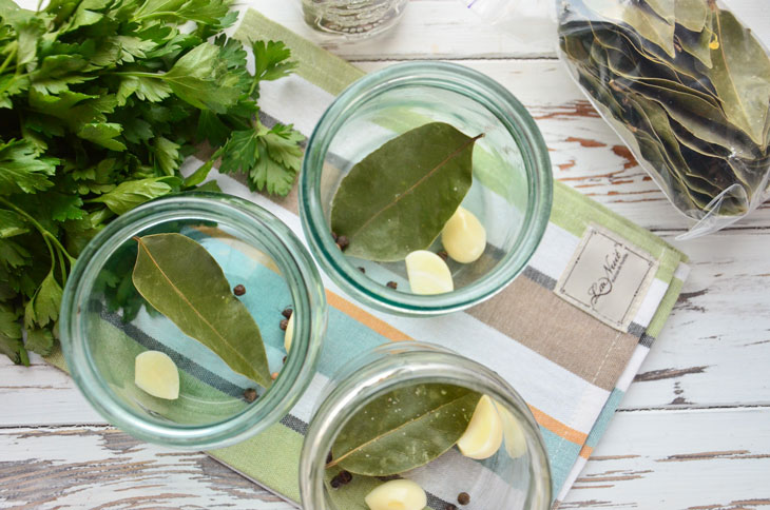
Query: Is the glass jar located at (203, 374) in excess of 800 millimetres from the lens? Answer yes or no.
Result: No
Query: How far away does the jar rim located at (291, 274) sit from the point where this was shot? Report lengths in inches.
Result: 15.1 inches
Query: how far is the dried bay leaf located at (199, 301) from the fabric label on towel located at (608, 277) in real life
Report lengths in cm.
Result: 20.7 centimetres
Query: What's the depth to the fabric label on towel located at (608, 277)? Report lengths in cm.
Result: 45.5 centimetres
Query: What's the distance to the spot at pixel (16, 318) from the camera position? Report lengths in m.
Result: 0.440 metres
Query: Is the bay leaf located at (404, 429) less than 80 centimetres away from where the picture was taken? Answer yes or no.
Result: Yes
